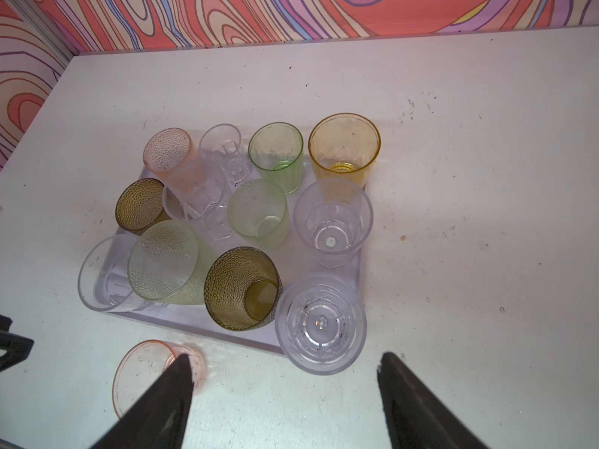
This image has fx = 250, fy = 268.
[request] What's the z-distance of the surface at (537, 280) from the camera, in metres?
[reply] 0.314 metres.
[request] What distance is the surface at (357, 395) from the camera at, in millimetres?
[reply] 288 millimetres.
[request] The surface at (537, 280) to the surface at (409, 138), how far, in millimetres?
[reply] 232 millimetres.
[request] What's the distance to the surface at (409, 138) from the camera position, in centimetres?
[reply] 40.5 centimetres.
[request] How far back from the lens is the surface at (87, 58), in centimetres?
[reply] 60.4 centimetres.
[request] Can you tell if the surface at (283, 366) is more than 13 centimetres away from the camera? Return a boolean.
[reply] True
